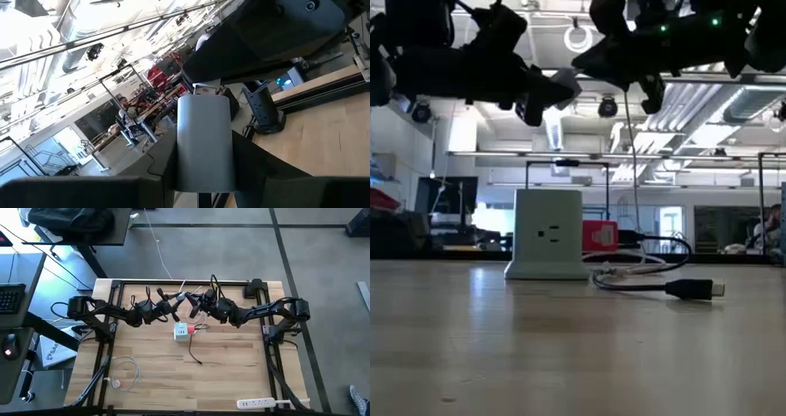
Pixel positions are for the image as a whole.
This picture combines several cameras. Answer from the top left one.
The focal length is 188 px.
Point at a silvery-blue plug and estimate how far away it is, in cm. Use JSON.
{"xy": [202, 136], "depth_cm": 8.4}
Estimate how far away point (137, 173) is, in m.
0.061
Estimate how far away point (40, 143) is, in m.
4.170
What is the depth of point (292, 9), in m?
0.098
